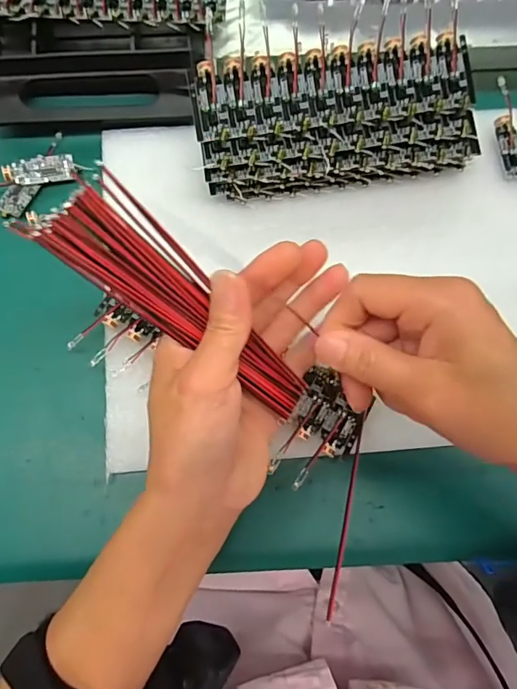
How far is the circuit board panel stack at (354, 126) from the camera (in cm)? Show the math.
Edge pixels: (196, 133), (474, 100)
Real size ≈ 17.0 cm
Size in pixels = √((474 − 196)² + (133 − 100)²) = 280 px
Focal length ≈ 470 px
Distance from the camera = focal length × real size / size in pixels = 470 × 17.0 / 280 = 28.5 cm
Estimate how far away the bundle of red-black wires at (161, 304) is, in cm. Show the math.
Edge pixels: (11, 222), (288, 419)
Real size ≈ 14.4 cm
Size in pixels = √((288 − 11)² + (419 − 222)²) = 340 px
Distance from the camera = focal length × real size / size in pixels = 470 × 14.4 / 340 = 19.9 cm
